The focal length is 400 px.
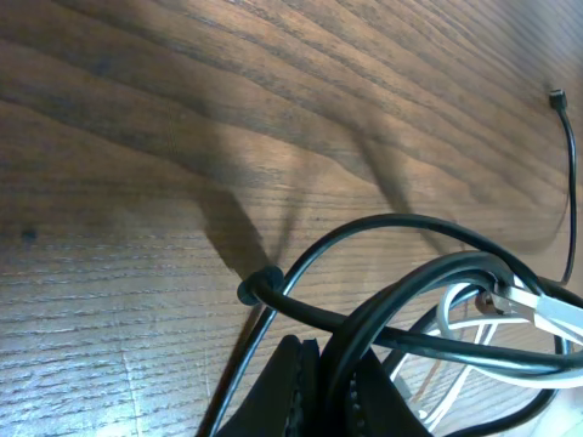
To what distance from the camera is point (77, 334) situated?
4.60 inches

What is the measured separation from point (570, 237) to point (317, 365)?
37.6cm

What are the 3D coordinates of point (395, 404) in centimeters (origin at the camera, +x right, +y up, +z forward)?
(1.7, -3.1, 6.3)

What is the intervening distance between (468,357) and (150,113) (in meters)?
0.110

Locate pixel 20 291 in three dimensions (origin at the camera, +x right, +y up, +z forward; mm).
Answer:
(-70, -19, 108)

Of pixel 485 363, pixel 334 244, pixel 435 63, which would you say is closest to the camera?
pixel 485 363

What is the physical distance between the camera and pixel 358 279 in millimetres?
184

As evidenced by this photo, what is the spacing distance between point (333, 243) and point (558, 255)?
0.281m

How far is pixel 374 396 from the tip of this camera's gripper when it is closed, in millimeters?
30

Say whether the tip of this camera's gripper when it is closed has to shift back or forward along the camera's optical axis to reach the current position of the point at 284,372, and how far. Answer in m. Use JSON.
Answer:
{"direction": "back", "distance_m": 0.020}

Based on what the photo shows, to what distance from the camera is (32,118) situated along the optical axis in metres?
0.105

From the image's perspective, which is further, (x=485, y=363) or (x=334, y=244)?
(x=334, y=244)

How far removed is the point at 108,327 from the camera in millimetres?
121

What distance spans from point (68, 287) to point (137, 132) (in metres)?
0.048

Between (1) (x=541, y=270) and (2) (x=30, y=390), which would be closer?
(2) (x=30, y=390)

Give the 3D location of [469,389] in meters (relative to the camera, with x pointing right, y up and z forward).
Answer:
(0.117, -0.112, 0.248)

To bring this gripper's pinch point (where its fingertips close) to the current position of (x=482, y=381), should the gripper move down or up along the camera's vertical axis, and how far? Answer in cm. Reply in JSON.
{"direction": "down", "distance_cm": 7.9}

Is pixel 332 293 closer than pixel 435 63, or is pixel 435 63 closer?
pixel 332 293

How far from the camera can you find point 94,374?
0.120 meters

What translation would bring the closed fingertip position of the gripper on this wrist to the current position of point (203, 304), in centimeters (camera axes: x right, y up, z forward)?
(-3.7, 0.4, 4.4)

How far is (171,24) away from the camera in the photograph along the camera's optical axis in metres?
0.122

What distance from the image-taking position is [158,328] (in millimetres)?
130

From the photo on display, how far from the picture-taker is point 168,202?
0.419 feet

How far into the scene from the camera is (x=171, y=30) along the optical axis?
4.82 inches

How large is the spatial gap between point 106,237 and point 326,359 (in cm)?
7.6

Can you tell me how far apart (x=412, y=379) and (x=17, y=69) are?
0.676ft

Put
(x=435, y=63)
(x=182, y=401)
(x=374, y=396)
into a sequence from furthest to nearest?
1. (x=435, y=63)
2. (x=182, y=401)
3. (x=374, y=396)
